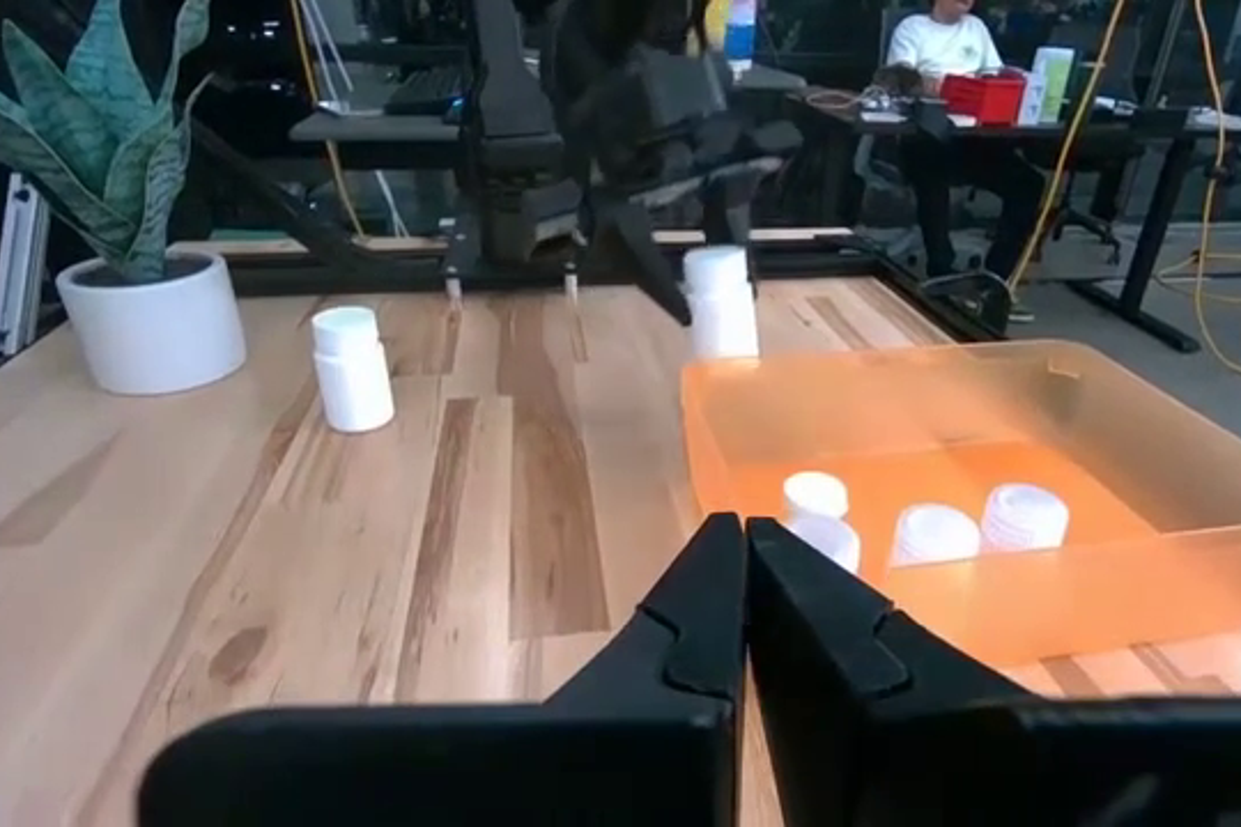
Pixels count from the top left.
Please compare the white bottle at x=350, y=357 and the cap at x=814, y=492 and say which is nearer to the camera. cap
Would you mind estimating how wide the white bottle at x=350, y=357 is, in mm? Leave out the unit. 40
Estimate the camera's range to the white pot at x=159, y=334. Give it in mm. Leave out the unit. 483
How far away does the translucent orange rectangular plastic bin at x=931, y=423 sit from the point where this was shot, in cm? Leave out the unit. 46.2
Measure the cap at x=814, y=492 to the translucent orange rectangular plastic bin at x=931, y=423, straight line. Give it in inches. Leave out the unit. 7.2
